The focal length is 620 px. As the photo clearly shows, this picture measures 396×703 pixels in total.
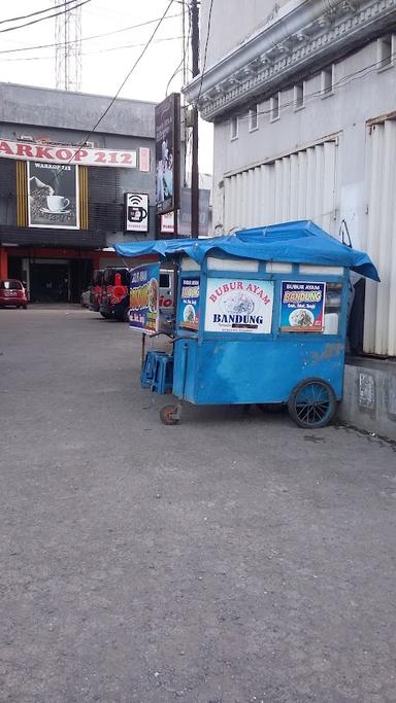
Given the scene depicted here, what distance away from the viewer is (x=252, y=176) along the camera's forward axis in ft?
40.9

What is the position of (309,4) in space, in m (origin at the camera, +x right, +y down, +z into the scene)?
(1.69, -5.25, 9.37)

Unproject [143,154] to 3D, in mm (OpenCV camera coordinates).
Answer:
(-3598, -13089, 41188)

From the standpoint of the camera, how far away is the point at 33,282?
40.7 m

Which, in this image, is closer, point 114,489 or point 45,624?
point 45,624

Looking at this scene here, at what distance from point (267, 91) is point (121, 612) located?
34.6ft

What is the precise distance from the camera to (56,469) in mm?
5918

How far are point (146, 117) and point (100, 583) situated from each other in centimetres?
4108

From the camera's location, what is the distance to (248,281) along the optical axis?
736cm

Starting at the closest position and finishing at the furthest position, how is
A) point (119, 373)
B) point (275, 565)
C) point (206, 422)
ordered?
point (275, 565) < point (206, 422) < point (119, 373)

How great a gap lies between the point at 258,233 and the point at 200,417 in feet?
8.67

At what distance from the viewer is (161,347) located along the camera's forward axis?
15844 mm

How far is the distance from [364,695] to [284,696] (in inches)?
14.0

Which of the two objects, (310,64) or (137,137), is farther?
(137,137)

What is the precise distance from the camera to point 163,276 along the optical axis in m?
11.0

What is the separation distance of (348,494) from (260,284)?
296 cm

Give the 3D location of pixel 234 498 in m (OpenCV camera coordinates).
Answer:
(0.31, 1.23, 5.18)

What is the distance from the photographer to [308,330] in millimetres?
7672

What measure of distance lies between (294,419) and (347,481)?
6.46 feet

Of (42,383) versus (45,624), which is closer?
(45,624)

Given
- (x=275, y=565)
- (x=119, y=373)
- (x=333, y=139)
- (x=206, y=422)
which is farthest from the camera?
(x=119, y=373)

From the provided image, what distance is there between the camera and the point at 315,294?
766 cm

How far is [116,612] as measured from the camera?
3.35 metres
